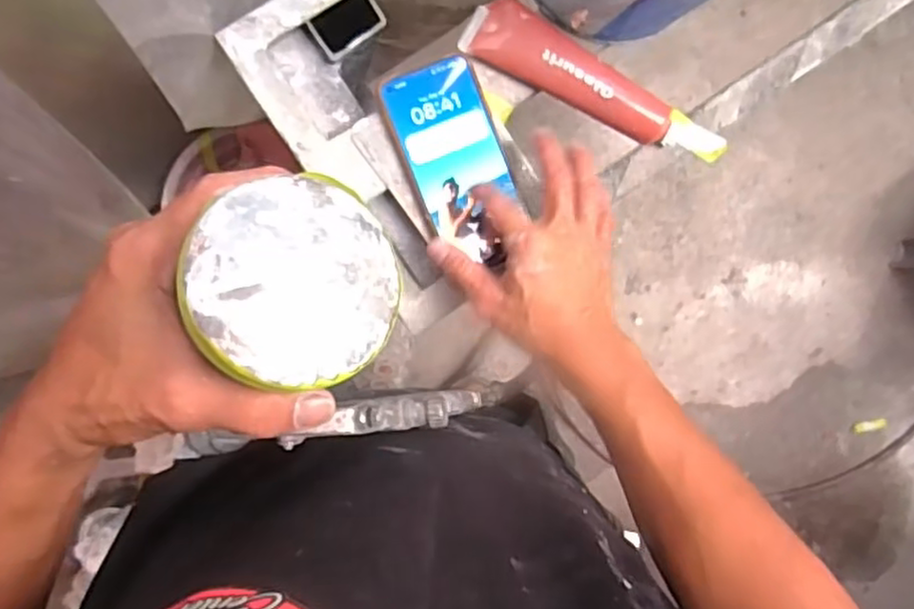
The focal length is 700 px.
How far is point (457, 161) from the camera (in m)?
0.52
